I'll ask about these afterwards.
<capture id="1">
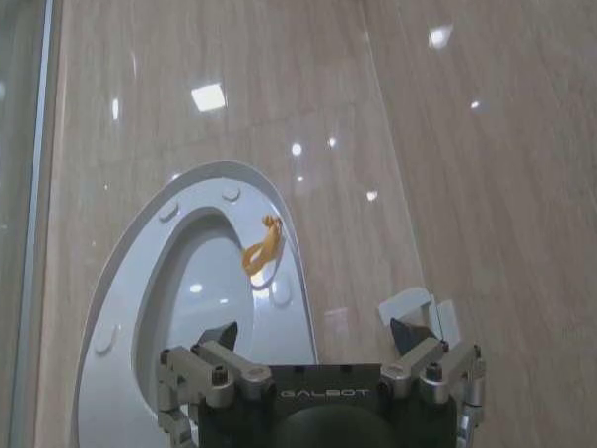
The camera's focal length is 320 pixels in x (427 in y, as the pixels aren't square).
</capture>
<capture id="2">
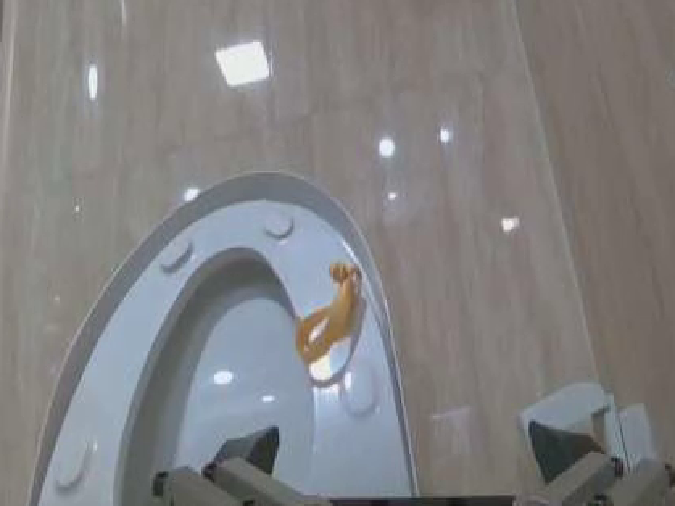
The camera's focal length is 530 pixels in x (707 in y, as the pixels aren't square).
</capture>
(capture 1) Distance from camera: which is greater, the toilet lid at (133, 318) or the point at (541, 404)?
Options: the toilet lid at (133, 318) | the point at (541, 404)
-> the toilet lid at (133, 318)
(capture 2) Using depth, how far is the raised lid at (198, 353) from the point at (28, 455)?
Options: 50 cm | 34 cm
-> 50 cm
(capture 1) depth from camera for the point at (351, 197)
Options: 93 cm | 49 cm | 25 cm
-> 93 cm
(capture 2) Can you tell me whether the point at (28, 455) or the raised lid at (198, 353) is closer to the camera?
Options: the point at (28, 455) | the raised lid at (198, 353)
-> the raised lid at (198, 353)
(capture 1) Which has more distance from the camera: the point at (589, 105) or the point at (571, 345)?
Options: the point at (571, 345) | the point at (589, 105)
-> the point at (571, 345)
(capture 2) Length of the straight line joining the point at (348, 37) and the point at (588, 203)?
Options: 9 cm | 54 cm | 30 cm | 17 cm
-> 54 cm
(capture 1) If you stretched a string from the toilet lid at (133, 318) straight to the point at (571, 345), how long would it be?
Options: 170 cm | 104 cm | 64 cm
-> 64 cm
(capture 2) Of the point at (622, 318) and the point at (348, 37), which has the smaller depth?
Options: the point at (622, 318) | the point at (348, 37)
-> the point at (622, 318)
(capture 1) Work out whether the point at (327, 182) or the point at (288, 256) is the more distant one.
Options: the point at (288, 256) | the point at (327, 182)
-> the point at (327, 182)
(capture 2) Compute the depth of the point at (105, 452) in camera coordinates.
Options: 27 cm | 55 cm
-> 55 cm
